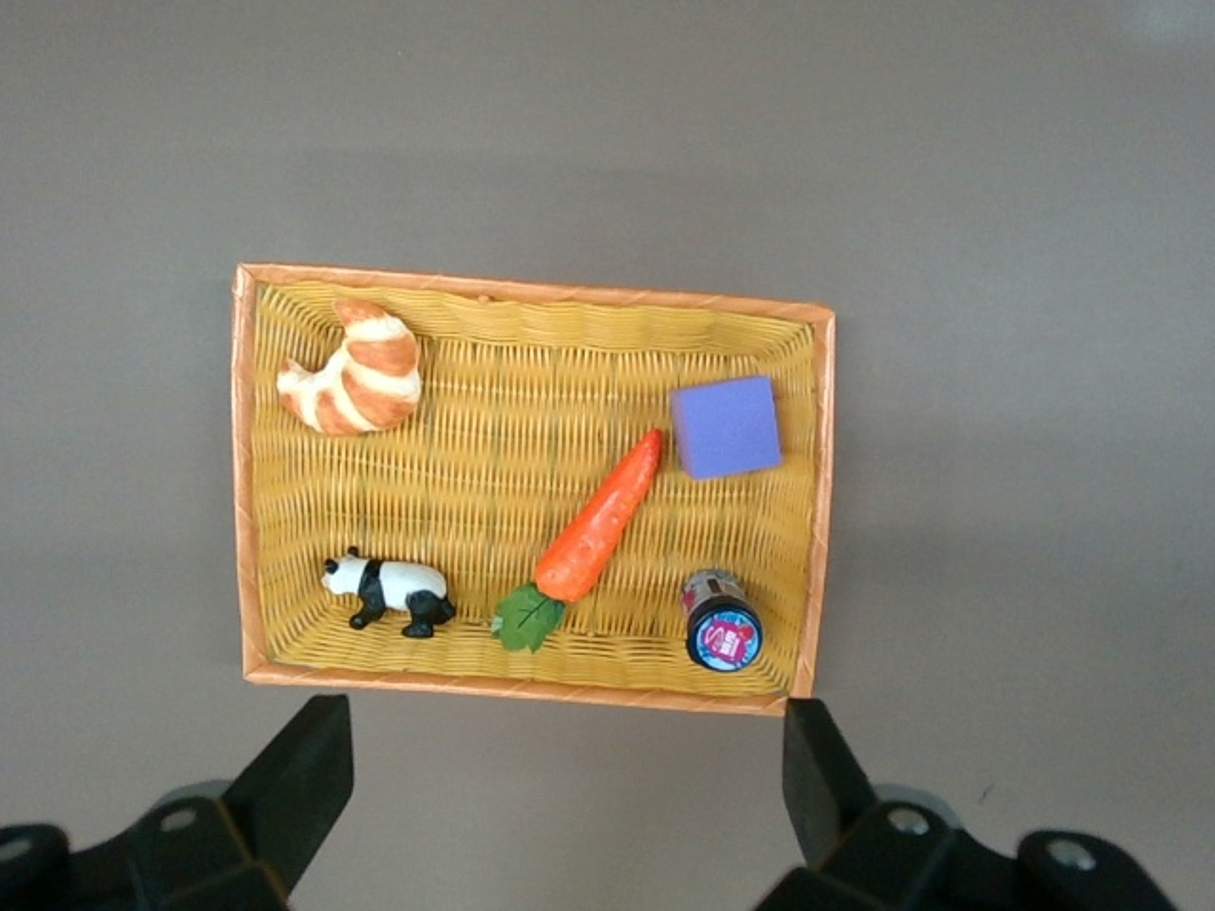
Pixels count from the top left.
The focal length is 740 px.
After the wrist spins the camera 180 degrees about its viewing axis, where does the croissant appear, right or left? right
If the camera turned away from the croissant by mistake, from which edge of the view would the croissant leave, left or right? left
